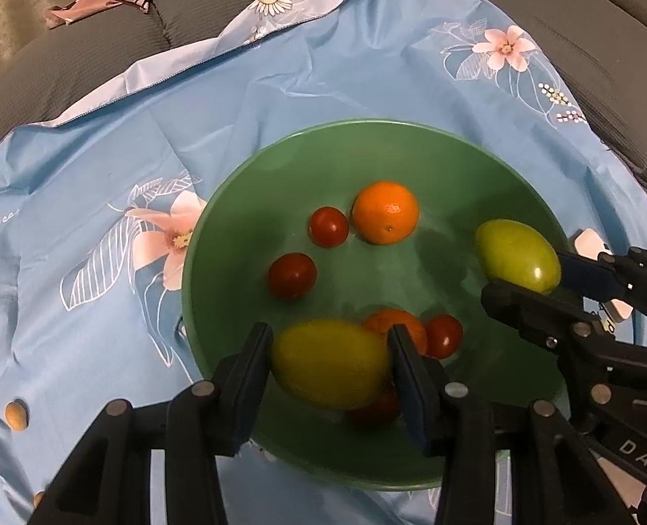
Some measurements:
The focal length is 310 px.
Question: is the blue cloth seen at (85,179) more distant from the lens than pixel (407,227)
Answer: Yes.

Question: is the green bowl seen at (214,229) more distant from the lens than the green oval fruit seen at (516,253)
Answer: Yes.

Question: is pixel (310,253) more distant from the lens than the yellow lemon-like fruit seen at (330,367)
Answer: Yes.

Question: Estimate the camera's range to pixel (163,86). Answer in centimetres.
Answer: 35 cm.

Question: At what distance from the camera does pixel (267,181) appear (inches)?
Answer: 7 in.

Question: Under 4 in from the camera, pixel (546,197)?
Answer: No.

